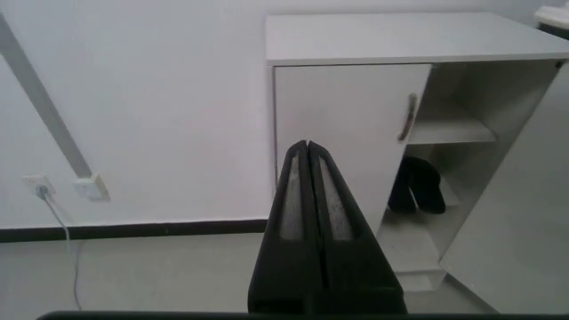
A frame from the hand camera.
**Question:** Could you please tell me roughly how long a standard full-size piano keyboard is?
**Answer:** A standard 88-key piano keyboard is about 1.2 metres long.

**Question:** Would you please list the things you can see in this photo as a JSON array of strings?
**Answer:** ["black gripper", "white cabinet", "cabinet door handle", "open shelves", "dark object on a shelf", "white wall", "dark baseboard", "wall outlet", "white cable", "floor"]

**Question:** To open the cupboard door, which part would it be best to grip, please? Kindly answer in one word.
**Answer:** Handle

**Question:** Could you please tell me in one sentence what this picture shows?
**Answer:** A black gripper points towards a white cabinet with a closed door and open shelves, standing against a white wall with an outlet and a plugged-in cable on the left.

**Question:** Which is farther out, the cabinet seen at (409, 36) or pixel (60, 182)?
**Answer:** pixel (60, 182)

